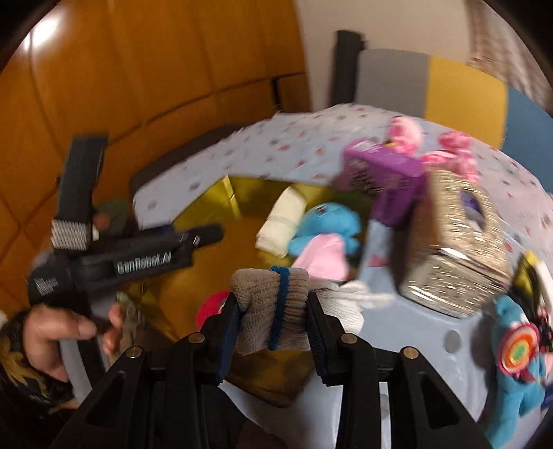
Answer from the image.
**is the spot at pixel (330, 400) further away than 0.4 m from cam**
No

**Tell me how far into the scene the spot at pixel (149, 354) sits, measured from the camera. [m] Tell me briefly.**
Estimated at 0.068 m.

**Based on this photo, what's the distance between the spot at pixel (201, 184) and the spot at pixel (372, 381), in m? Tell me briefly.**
Approximately 0.520 m.

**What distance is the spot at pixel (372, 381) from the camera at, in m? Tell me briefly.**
It's 0.051 m away.

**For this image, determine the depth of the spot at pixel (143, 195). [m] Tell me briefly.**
The spot at pixel (143, 195) sits about 0.531 m away.

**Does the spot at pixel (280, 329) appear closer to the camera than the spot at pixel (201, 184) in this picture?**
Yes

